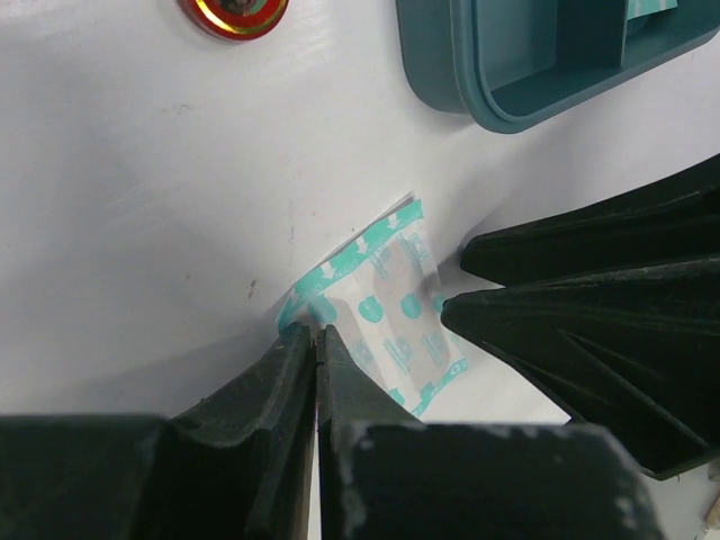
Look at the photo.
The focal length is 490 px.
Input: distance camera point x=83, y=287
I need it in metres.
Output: 0.11 metres
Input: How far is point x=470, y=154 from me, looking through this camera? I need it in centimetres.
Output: 17 centimetres
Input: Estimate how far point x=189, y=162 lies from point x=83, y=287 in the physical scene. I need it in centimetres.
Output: 4 centimetres
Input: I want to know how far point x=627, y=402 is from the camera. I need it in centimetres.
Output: 15 centimetres
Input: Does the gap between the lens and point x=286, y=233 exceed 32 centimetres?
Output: No
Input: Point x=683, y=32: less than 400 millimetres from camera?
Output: Yes
